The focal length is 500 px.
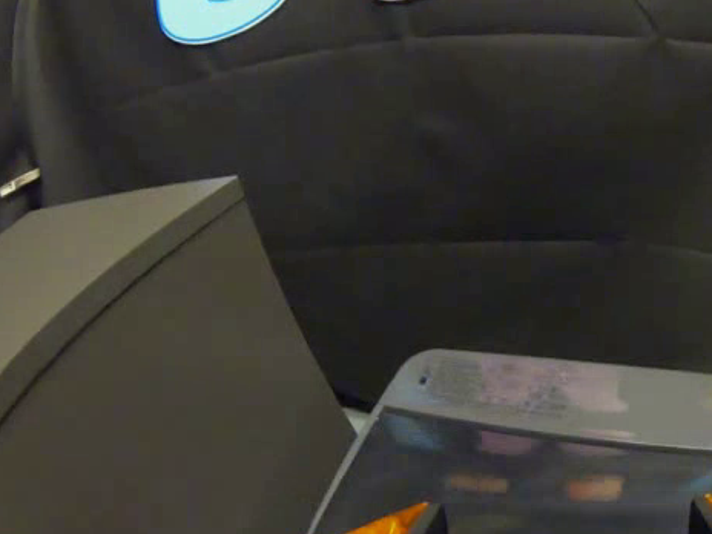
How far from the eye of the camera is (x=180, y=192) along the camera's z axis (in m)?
0.287

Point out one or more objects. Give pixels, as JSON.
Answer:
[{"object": "glass lid", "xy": [593, 477]}, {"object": "grey box", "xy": [112, 464]}]

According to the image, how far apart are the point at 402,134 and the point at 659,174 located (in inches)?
14.27

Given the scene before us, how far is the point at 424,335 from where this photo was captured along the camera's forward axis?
0.875 m

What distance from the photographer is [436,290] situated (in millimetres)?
813

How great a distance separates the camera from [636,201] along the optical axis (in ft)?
1.975

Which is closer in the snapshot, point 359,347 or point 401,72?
point 401,72

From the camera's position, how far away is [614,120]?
561mm

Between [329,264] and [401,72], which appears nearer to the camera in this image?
[401,72]

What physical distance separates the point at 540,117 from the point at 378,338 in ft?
1.733

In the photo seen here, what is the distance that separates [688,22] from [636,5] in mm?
69

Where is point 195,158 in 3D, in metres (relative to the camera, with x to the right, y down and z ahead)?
(-0.303, -0.217, 0.858)

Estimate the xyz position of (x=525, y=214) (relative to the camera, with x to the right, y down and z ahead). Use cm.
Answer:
(23.7, -8.9, 68.6)

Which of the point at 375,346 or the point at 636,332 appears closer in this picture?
the point at 636,332

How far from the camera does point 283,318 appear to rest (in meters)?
0.321

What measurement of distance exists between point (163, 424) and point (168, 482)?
0.111 feet

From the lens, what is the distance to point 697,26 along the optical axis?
447 millimetres

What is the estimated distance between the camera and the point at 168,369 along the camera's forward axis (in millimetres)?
242
